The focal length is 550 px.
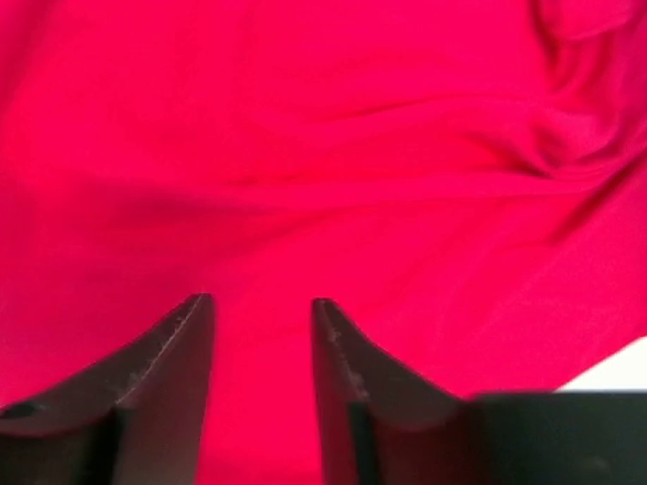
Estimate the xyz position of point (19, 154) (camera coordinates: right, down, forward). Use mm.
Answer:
(-124, -36, 215)

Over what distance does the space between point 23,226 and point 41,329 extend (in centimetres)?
4.7

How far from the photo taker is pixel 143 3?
0.759 ft

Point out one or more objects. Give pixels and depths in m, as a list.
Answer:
- shirt (260,107): 0.265 m

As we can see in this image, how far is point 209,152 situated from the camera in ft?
0.841

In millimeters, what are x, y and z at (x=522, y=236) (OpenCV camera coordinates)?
(128, -4, 367)

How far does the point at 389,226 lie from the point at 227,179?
10.0 centimetres

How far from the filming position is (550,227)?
0.378 meters

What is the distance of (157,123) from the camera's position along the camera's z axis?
242 millimetres

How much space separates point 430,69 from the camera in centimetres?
31.2

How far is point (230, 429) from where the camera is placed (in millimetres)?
287

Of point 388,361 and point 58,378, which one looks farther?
point 58,378

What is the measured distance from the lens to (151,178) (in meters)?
0.245

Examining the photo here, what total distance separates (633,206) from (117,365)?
16.43 inches

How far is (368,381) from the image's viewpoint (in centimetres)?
8.8

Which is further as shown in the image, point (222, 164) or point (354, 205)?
point (354, 205)

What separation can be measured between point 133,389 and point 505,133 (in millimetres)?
312

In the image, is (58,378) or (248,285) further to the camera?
(248,285)
